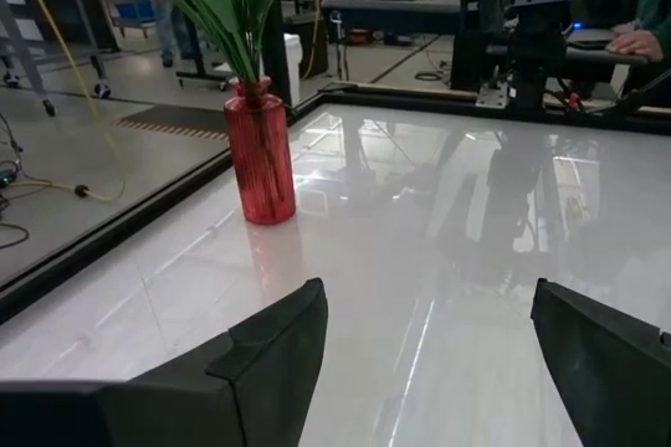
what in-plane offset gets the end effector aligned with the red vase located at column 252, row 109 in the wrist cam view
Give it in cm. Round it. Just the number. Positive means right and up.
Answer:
[-13, +3]
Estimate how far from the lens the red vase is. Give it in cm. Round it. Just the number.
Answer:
34
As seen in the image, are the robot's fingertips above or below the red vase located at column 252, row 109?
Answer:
below
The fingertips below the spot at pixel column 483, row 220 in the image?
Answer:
yes
